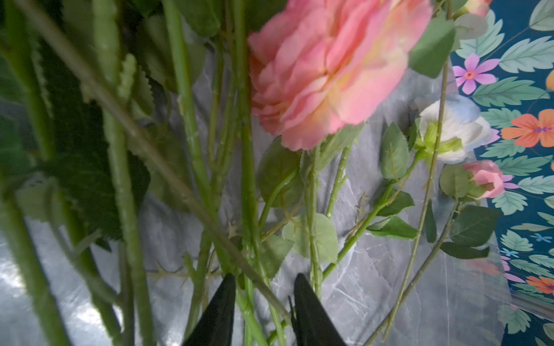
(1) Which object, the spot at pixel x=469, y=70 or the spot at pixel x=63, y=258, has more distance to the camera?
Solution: spot at pixel x=469, y=70
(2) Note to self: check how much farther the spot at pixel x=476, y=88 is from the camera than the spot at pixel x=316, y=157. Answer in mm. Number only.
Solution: 203
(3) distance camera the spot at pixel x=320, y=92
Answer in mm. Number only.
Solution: 69
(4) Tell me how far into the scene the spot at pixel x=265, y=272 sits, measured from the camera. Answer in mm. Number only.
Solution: 122
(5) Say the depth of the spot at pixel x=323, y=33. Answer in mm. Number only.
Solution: 63
